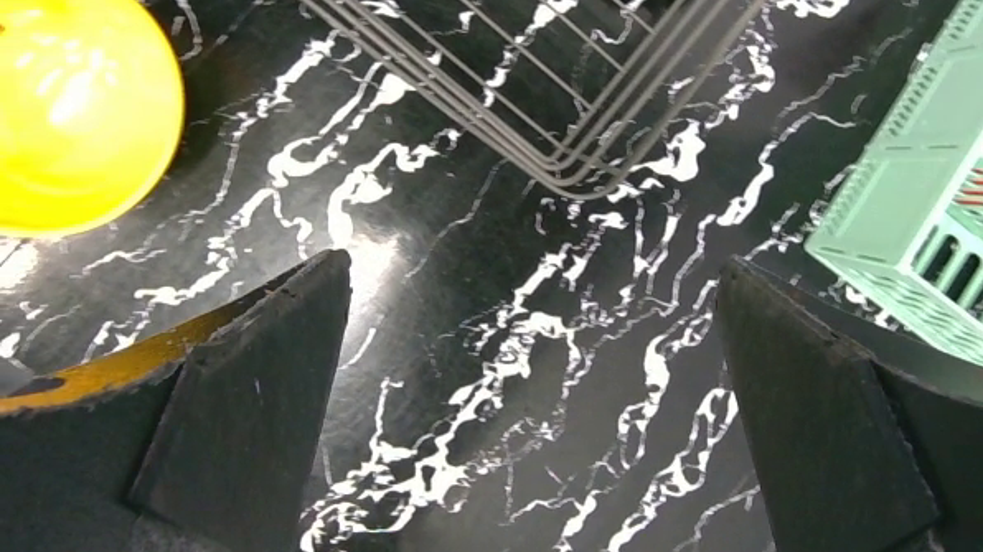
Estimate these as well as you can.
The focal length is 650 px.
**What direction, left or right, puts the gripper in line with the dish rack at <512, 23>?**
Left

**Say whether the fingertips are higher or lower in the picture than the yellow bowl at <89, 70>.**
Lower

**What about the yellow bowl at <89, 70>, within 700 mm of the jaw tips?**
Yes

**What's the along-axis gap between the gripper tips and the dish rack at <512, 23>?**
Roughly 252 mm

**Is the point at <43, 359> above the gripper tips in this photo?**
No

